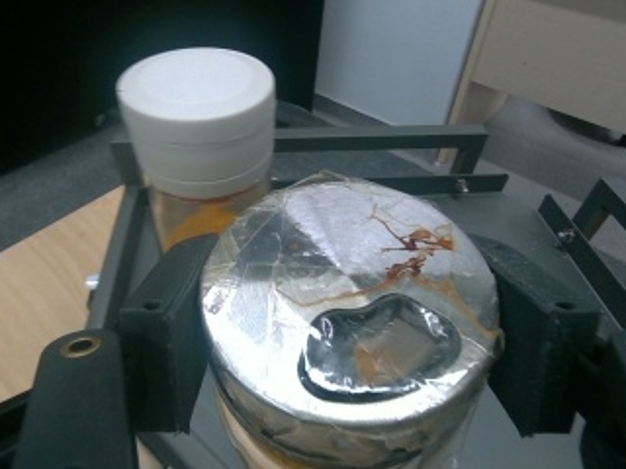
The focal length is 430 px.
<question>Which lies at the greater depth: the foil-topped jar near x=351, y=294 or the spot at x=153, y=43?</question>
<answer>The spot at x=153, y=43</answer>
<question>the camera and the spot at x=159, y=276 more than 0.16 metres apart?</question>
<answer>No</answer>
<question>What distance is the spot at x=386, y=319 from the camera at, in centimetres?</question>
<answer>7.2 centimetres</answer>
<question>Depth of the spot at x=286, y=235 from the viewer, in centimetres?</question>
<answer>8.4 centimetres</answer>
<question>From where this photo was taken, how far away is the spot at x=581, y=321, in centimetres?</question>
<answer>6.9 centimetres</answer>
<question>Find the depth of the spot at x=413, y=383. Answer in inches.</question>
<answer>2.6 inches</answer>
